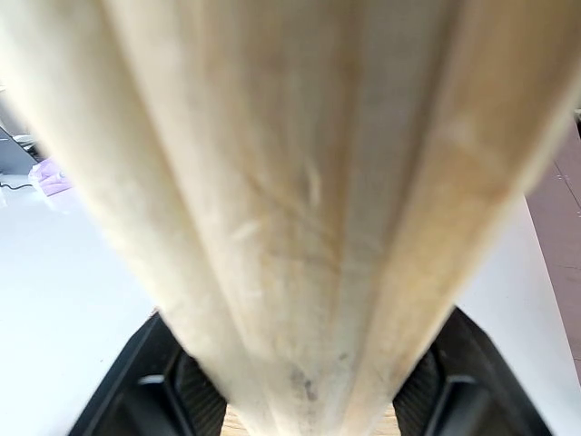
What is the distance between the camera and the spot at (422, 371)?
5.8 cm

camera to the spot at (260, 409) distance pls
6.9 cm

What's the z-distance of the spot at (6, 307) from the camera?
34.4 cm

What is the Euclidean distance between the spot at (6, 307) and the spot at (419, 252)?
50.0 cm

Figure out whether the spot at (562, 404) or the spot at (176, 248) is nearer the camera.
the spot at (176, 248)

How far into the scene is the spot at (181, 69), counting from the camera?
3.8 cm

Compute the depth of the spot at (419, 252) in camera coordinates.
4.7 cm

